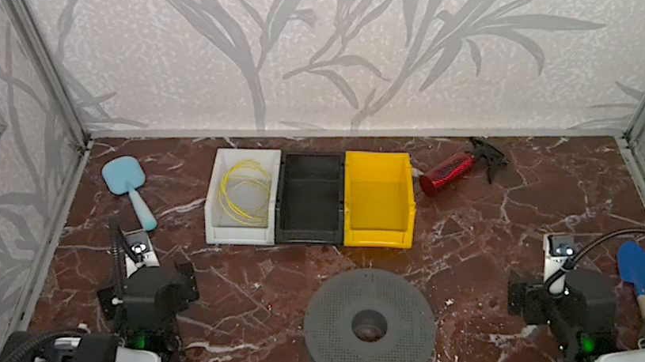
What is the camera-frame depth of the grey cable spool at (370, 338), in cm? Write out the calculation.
Physical span ≈ 19.9 cm
Edges: (304, 338), (436, 338)
Span in the image = 436 − 304 = 132 px
Focal length ≈ 580 px
Depth = focal length × physical span / span in the image = 580 × 19.9 / 132 = 87.4 cm
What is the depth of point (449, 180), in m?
1.127
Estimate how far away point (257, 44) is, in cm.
111.4
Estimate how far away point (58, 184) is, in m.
1.205
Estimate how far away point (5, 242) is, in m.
1.018
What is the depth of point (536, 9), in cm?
106.0
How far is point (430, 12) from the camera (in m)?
1.067
